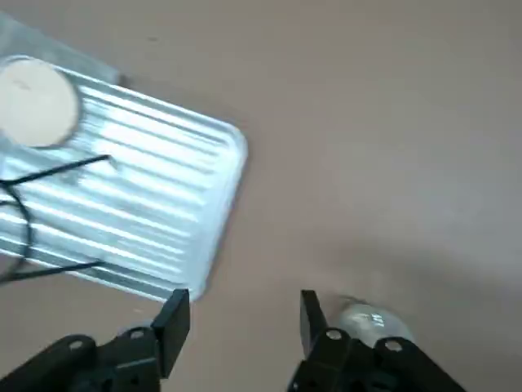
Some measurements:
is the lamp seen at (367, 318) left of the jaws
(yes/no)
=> No.
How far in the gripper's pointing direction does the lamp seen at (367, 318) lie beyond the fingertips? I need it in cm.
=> ~17.7 centimeters.
